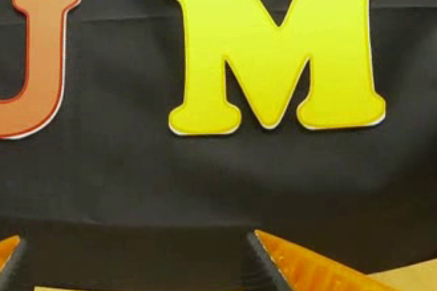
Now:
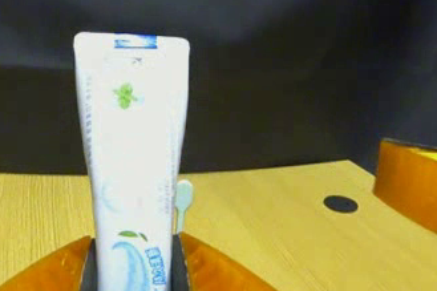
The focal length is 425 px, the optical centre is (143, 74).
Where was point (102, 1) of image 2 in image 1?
[275, 174]
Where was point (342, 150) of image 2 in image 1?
out of view
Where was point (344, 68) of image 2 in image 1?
out of view
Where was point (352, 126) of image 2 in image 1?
out of view
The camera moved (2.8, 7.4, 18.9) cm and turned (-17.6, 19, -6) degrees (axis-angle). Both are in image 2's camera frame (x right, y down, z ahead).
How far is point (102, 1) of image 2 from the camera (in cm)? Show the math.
Match in image 1: (275, 174)
Lens distortion: too large to triangulate
Depth ≈ 49.9 cm
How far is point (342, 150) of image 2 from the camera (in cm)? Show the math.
Match in image 1: out of view, so can't triangulate
Depth ≈ 65.2 cm
